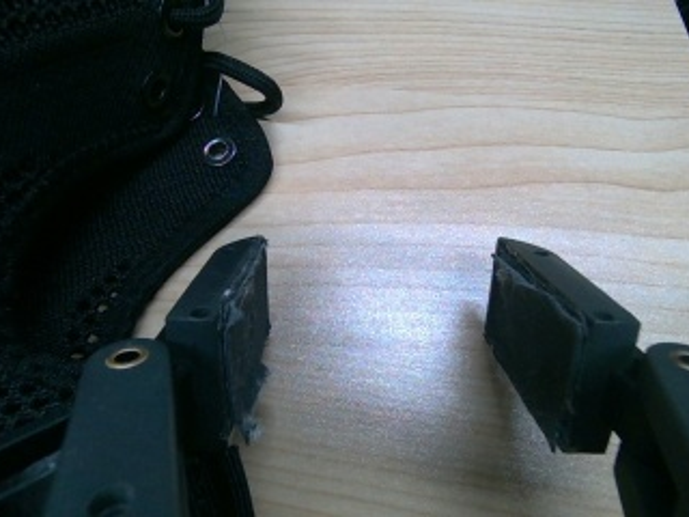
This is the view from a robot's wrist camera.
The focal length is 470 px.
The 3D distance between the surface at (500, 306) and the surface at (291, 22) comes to 0.131 m.
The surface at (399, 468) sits 0.102 m from the camera.
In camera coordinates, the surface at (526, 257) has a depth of 0.088 m.
